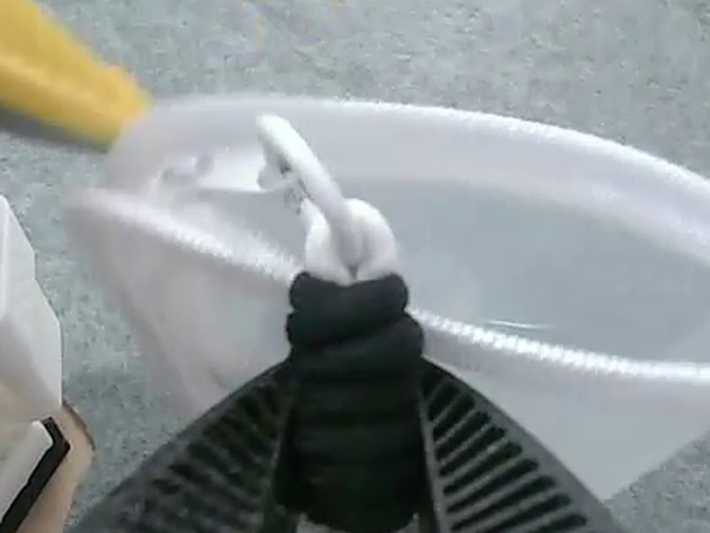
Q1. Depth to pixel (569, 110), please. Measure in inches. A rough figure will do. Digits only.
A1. 17

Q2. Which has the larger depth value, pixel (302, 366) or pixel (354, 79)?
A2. pixel (354, 79)

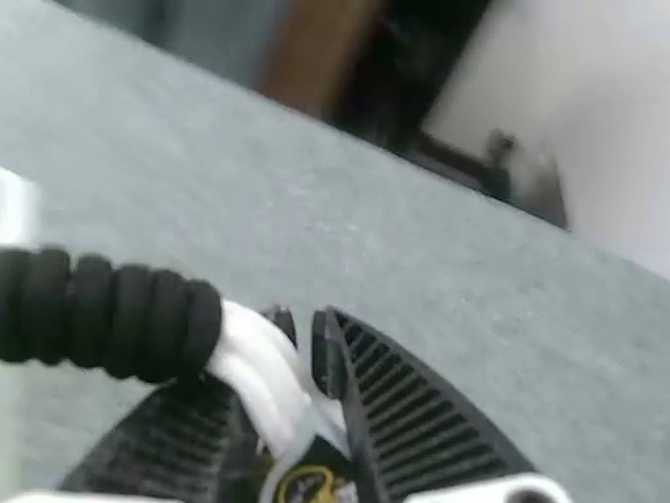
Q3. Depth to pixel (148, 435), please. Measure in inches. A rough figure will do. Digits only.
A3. 4

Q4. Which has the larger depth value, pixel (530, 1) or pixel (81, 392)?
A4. pixel (530, 1)

